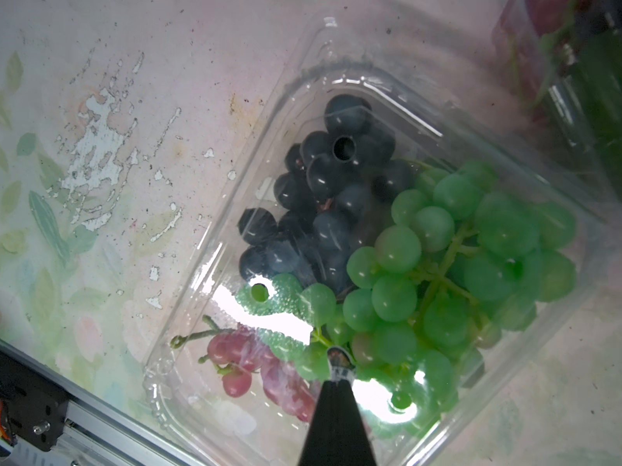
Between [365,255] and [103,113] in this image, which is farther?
[103,113]

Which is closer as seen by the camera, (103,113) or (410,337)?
(410,337)

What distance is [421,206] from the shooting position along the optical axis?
0.392ft

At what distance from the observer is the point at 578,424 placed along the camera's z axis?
0.536 feet

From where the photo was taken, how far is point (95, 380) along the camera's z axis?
0.884ft

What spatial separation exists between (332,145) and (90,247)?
0.811 ft

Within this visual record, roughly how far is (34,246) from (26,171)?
63 millimetres

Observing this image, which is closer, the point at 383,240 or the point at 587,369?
the point at 383,240

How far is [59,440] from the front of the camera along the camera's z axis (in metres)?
0.29

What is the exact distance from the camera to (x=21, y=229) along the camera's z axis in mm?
264

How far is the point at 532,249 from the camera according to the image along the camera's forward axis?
0.10m

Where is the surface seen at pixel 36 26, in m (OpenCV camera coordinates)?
(-0.217, -0.153, 0.232)

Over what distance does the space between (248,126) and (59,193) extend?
0.19m

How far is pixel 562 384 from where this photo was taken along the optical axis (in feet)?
0.54

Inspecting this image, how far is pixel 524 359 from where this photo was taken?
16.8 centimetres

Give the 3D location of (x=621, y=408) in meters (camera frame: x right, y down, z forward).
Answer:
(0.207, 0.109, 0.155)

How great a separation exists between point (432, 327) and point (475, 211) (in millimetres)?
51
